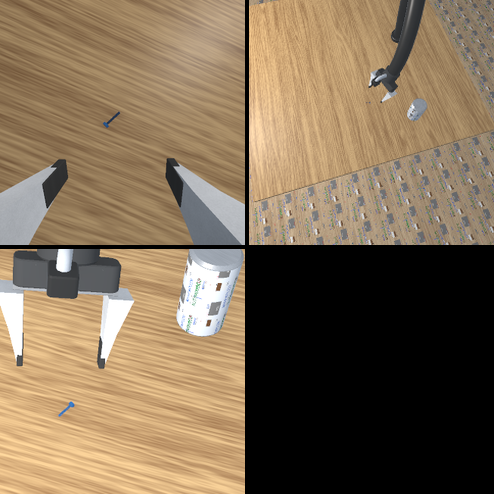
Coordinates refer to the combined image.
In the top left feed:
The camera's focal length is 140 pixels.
| TCP line-up move for the bolt | left: 0.8 cm, up: 3.8 cm |
| the bolt range from camera | 15.4 cm |
